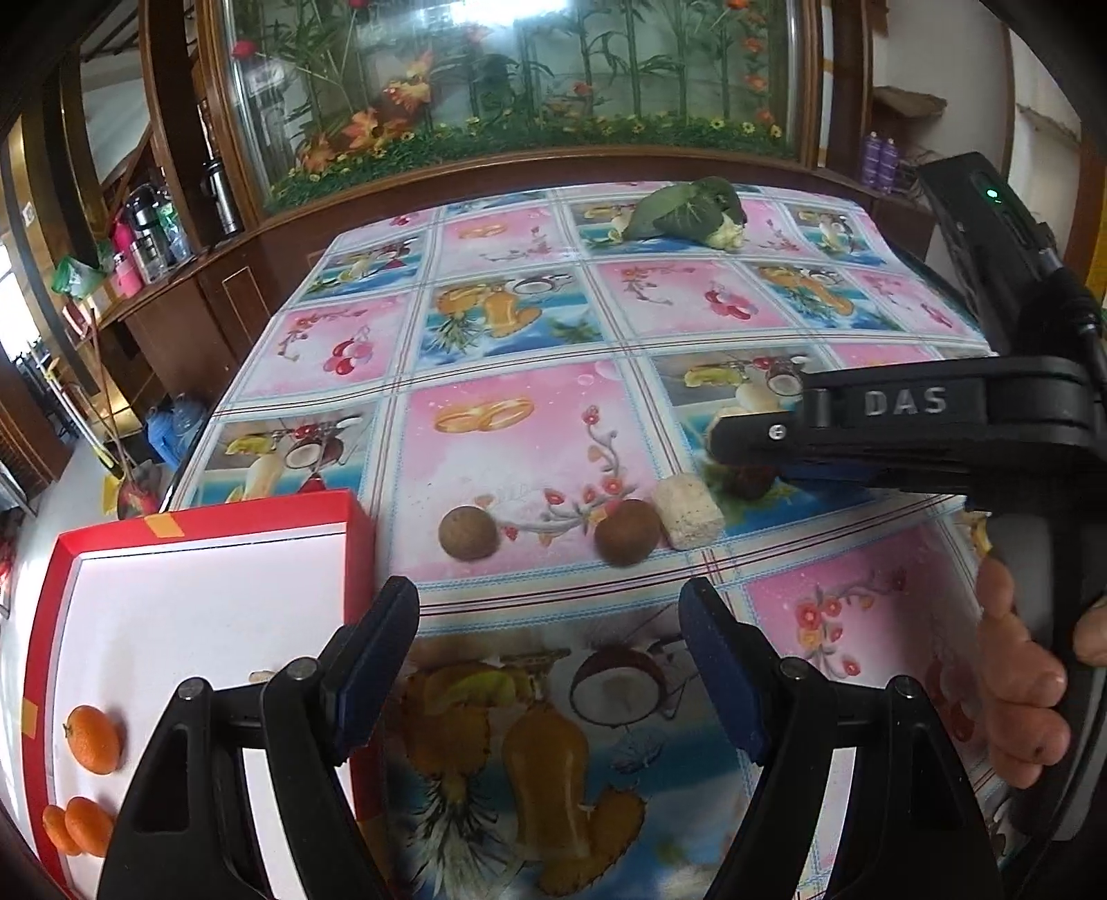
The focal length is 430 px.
The direct distance between the pale block @ (689, 513) and the red-rimmed white tray @ (201, 527) works out to 9 inches.
Seen from the camera, of the pale block @ (689, 513) and the leafy green vegetable @ (685, 208) the further one is the leafy green vegetable.
